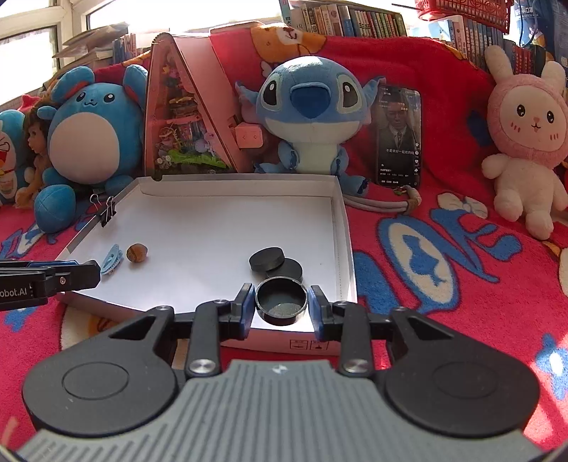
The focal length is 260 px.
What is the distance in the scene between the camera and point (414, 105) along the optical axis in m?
0.351

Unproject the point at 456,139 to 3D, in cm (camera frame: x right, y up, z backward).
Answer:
(29.5, 14.6, -35.8)

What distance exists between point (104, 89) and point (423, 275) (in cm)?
52.3

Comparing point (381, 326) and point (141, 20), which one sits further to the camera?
point (141, 20)

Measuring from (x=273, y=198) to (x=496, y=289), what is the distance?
0.298 m

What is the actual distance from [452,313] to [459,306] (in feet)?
0.043

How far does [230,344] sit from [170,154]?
312mm

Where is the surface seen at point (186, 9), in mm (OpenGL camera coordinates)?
(-255, 584, -495)

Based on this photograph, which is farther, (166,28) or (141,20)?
(166,28)

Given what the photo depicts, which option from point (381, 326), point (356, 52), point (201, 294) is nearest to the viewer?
point (381, 326)

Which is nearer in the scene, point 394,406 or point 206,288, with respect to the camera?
point 394,406

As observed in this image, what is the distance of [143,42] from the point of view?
0.379 metres

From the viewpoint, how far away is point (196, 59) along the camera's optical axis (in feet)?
0.986

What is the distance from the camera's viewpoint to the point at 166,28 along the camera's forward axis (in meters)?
0.497

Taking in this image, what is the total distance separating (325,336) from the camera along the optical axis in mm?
93

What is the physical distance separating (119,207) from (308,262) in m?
0.273

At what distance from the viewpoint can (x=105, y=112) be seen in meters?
0.320

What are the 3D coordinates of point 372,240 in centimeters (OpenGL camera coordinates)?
(10.0, -1.4, -27.8)

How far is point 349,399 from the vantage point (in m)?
0.045

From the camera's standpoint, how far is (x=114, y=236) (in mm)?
294

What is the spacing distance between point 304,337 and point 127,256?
205mm

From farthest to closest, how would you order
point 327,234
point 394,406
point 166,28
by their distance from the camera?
point 166,28
point 327,234
point 394,406

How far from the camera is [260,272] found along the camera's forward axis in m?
0.245
